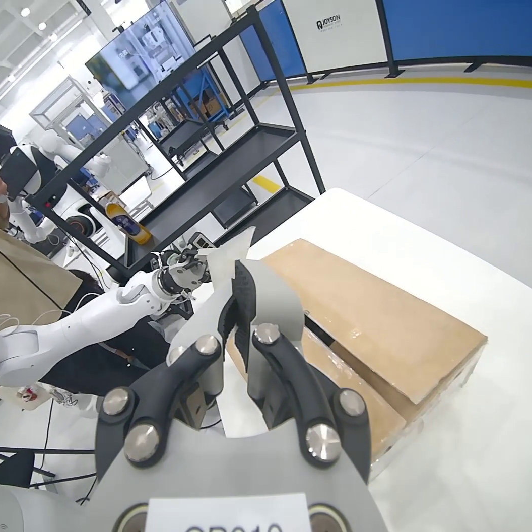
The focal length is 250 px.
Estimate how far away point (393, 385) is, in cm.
23.3
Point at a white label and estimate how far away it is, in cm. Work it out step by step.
Location: (272, 512)
Endpoints: (148, 512), (308, 512)
Apparent size = 308 - 148 = 160 px
True size ≈ 3.1 cm
Distance from the camera = focal length × true size / apparent size = 250 × 3.1 / 160 = 4.8 cm
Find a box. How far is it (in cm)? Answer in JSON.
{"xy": [409, 353], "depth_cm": 25.0}
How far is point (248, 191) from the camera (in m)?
1.98
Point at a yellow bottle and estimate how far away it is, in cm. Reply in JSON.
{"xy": [133, 229], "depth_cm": 89.1}
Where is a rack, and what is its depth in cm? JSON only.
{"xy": [259, 148], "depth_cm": 90.4}
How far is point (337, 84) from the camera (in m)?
2.67
